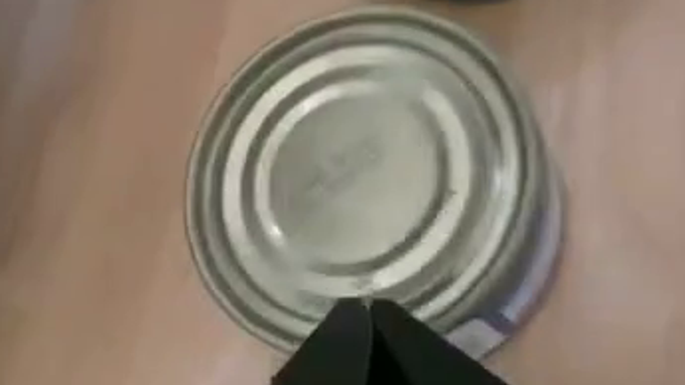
From this vantage point, how far off is the plain-lidded tin seen at (366, 177)?
Options: 24.9 cm | 13.4 cm

13.4 cm

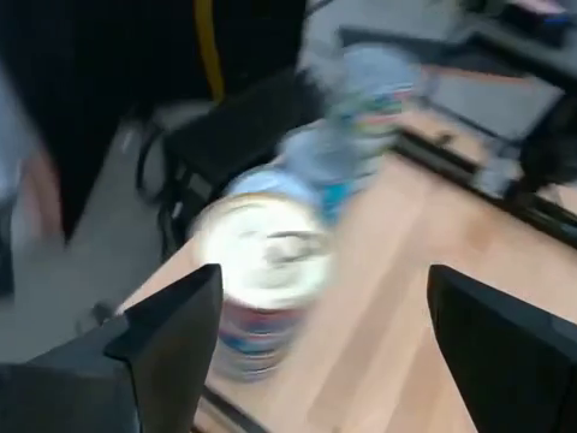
From this vantage point, how far off is point (433, 223)?
Options: 126.4 cm | 72.0 cm | 221.7 cm

72.0 cm

